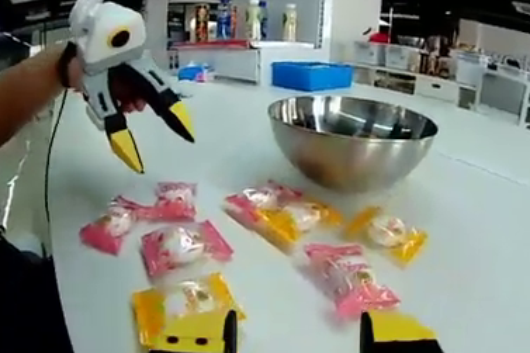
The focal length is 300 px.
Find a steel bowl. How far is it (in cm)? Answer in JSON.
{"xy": [350, 144], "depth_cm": 25.9}
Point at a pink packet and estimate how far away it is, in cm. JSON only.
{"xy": [173, 246], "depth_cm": 21.8}
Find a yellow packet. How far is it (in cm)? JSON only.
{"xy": [383, 231], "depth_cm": 25.4}
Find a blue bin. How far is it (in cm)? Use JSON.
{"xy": [304, 76], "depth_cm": 97.2}
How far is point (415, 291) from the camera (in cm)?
20.5
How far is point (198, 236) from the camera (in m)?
0.237
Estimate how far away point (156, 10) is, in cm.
603.9
